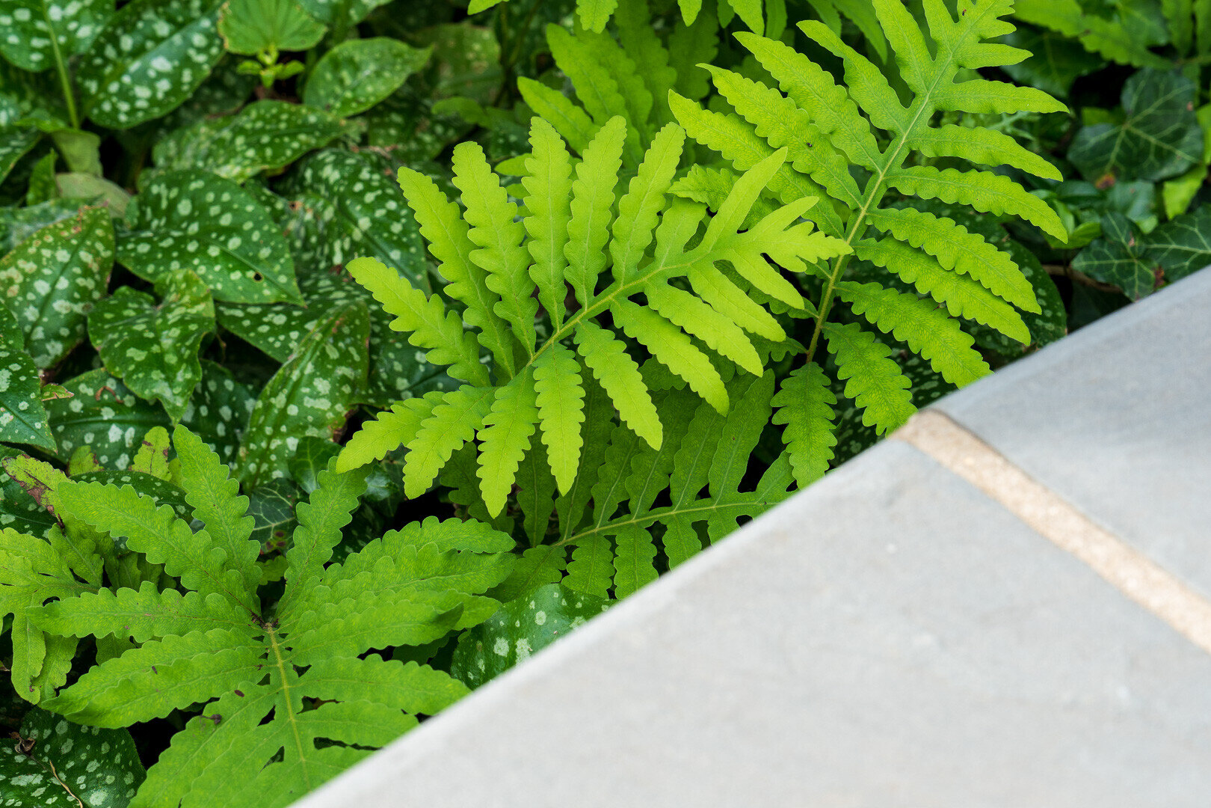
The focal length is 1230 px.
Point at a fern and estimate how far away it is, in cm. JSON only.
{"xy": [596, 308], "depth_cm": 54.9}
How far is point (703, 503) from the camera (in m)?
0.575
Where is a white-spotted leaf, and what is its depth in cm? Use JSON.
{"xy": [210, 239], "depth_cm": 68.0}
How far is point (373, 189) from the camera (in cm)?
70.5
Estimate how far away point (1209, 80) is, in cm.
80.7
